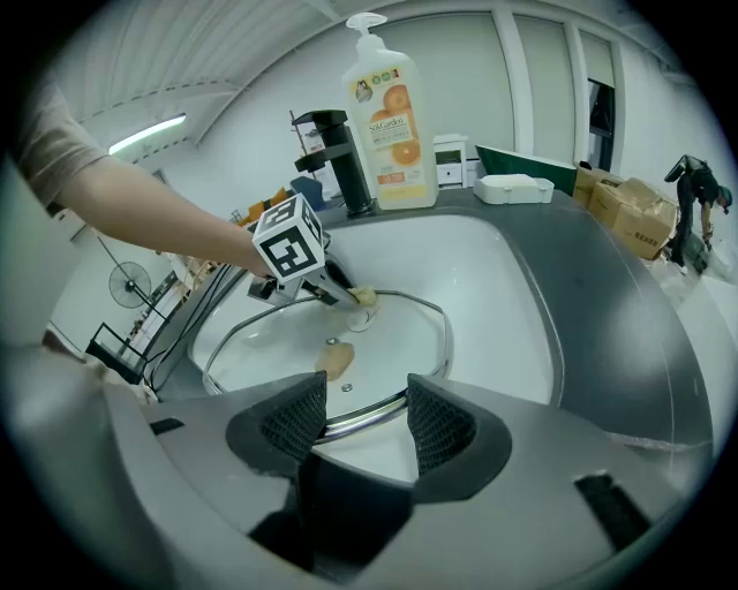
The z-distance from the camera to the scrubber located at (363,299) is 12.3 inches.
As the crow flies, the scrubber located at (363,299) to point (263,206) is 149.4 inches.
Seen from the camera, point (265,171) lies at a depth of 101.6 inches.
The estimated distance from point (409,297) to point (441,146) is 85.5 inches.
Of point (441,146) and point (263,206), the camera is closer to point (441,146).
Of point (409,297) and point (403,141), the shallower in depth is point (403,141).
